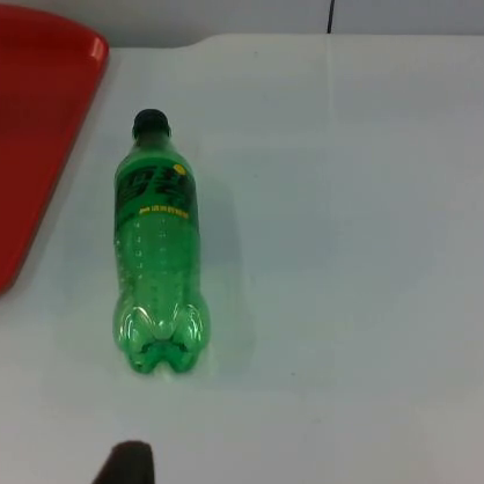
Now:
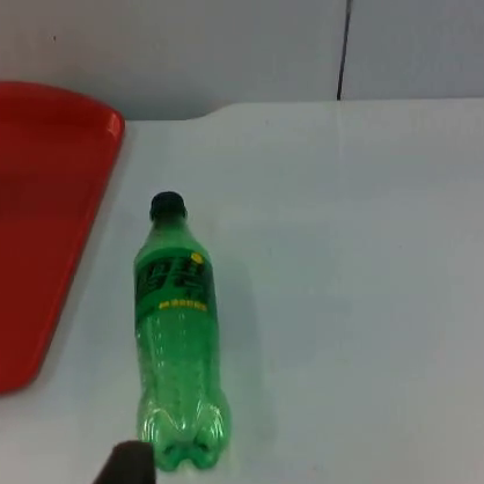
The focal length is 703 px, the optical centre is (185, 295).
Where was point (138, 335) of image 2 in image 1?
[117, 242]
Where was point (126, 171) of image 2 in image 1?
[109, 95]
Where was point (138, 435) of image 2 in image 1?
[115, 339]
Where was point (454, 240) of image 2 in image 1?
[440, 164]
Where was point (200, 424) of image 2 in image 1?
[178, 322]
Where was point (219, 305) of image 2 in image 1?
[201, 220]
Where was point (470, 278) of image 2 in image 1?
[455, 200]
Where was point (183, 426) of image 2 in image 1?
[160, 323]
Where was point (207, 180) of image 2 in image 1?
[192, 104]
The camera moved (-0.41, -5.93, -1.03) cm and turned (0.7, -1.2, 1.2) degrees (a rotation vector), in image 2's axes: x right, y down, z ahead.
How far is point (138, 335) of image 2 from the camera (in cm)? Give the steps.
In image 1: (117, 242)
Lens distortion: small
Without the rotation = (117, 242) rotated by (-0.7, 1.2, -1.2) degrees = (131, 252)
Disparity in y = 252 − 335 = -83 px
Pixels from centre = 252 − 295 = -43 px
Depth = (focal length × move down − pixels from centre × move ahead) / disparity = (703 × (-5.93) − (-43) × (-1.03)) / (-83) = (-4168.79 − 44.29) / (-83) = -4213.08 / (-83) = 50.8 cm
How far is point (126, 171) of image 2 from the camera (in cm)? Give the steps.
In image 1: (109, 95)
Lens distortion: small
Without the rotation = (109, 95) rotated by (-0.7, 1.2, -1.2) degrees = (120, 106)
Disparity in y = 106 − 171 = -65 px
Pixels from centre = 106 − 295 = -189 px
Depth = (focal length × move down − pixels from centre × move ahead) / disparity = (703 × (-5.93) − (-189) × (-1.03)) / (-65) = (-4168.79 − 194.67) / (-65) = -4363.46 / (-65) = 67.1 cm
